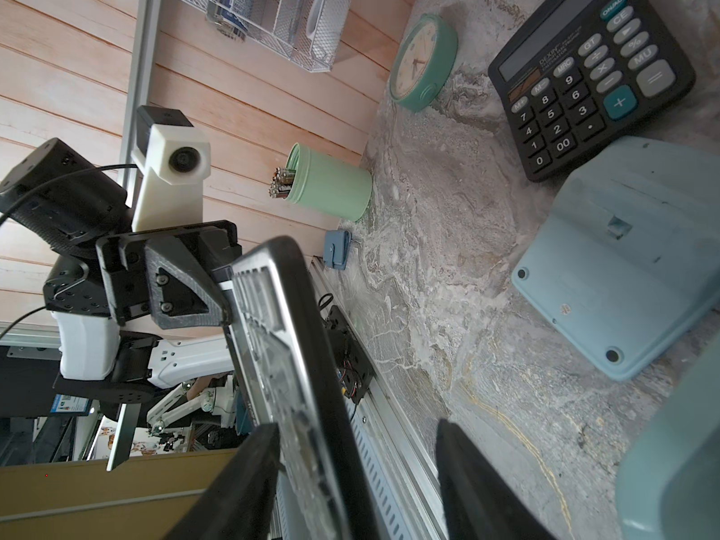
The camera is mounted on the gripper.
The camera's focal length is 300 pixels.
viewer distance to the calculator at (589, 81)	26 centimetres.
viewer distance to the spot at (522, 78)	31 centimetres.
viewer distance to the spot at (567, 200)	26 centimetres.
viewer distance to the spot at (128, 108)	54 centimetres.
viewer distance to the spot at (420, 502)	37 centimetres.
